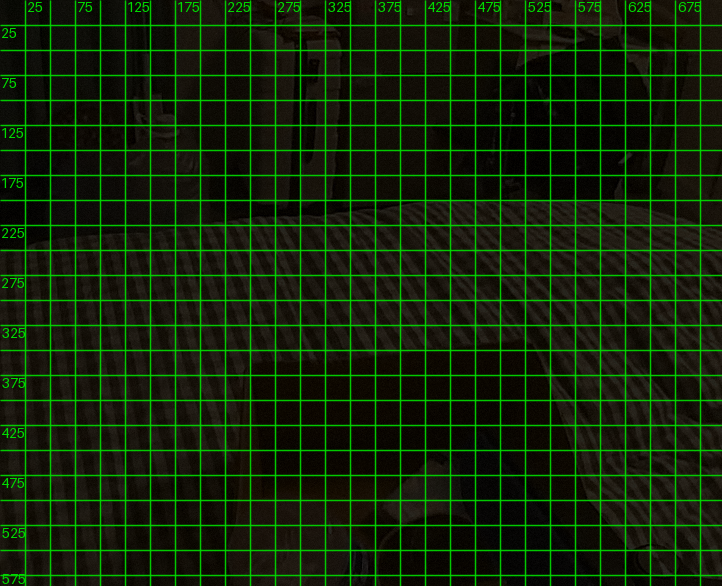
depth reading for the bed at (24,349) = 0.541 m
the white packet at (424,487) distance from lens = 0.460 m
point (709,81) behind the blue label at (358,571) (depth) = 2.084 m
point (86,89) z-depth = 2.139 m
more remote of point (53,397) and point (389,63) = Point (389,63)
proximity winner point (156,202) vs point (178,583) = Point (178,583)
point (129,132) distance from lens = 2.099 m
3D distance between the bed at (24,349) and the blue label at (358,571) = 0.398 m
